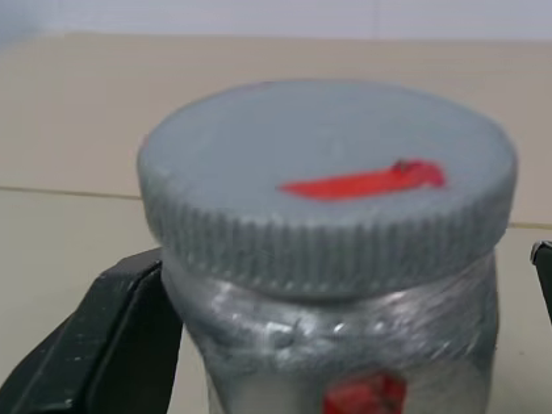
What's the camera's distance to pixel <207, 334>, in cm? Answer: Roughly 6.7cm.
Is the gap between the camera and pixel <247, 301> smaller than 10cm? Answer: Yes
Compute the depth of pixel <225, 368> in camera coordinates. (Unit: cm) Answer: Somewhere near 6.6cm.
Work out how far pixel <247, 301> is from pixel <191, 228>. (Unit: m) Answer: Approximately 0.011m.
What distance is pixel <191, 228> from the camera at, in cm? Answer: Its depth is about 6.4cm.
